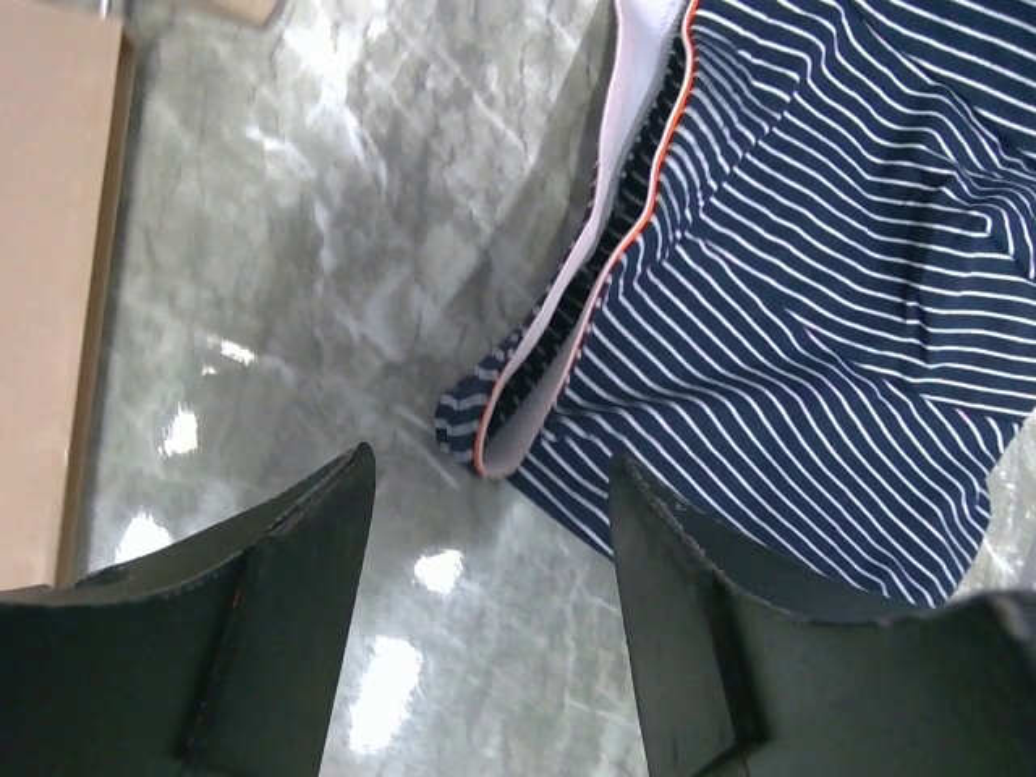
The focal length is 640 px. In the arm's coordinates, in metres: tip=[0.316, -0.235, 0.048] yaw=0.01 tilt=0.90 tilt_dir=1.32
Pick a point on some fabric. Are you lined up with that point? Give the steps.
Fabric: pixel (797, 319)
Where the gripper would land if lowered vertically: (472, 458)
Error right in the picture ≈ 0.114 m
Error up in the picture ≈ 0.041 m
Picture right, in the arm's axes = (cos(yaw), sin(yaw)) = (cos(0.01), sin(0.01)) = (1.000, 0.010)
Picture up, in the arm's axes = (-sin(yaw), cos(yaw)) = (-0.010, 1.000)
Move = error right × picture right + error up × picture up = 0.114 × (1.000, 0.010) + 0.041 × (-0.010, 1.000) = (0.114, 0.042) m
New position = tip + move = (0.316, -0.235) + (0.114, 0.042) = (0.430, -0.193) m
Distance to move = √(0.114² + 0.042²) = 0.121 m
Lined up (within 0.02 m)? 0.121 ≥ 0.02, so no
